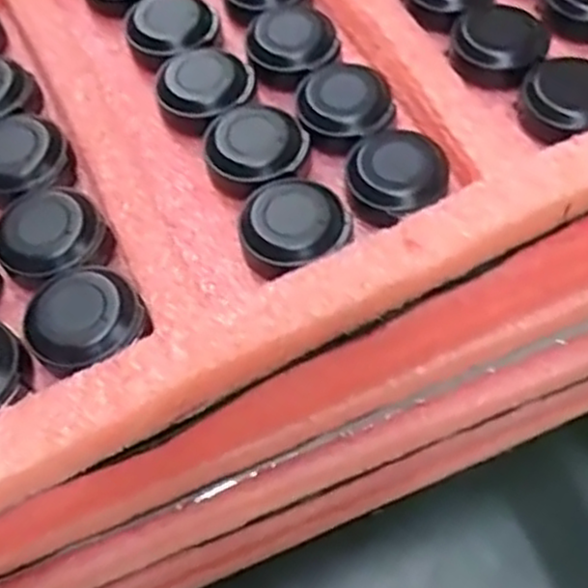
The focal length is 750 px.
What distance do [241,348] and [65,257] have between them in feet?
0.197

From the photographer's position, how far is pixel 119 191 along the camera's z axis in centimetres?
21.4

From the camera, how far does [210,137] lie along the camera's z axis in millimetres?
221

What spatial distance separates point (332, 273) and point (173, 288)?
0.134ft

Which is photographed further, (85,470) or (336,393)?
(336,393)

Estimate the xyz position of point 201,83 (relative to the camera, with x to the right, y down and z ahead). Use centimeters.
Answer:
(-2.8, -6.4, 23.3)

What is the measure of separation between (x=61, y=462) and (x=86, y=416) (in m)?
0.013

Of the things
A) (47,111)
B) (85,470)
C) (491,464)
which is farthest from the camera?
(491,464)

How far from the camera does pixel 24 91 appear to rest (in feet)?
0.788

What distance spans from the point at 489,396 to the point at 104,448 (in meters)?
0.148

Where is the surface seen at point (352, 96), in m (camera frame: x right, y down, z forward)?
(0.018, -0.059, 0.226)

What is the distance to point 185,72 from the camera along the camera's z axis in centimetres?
23.6

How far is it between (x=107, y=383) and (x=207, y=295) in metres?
0.033

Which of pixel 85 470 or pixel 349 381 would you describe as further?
pixel 349 381

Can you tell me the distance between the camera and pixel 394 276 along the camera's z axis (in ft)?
0.623

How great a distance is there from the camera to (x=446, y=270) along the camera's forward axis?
202mm

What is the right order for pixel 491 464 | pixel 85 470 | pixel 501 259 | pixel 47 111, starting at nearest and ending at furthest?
1. pixel 85 470
2. pixel 501 259
3. pixel 47 111
4. pixel 491 464

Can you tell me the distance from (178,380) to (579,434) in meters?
0.294

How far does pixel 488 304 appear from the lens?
229 mm

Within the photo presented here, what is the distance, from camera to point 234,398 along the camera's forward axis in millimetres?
200

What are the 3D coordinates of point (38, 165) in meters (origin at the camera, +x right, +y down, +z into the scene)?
(-0.074, -0.037, 0.223)

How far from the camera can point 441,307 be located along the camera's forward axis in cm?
21.8

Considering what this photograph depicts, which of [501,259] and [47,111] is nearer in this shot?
[501,259]
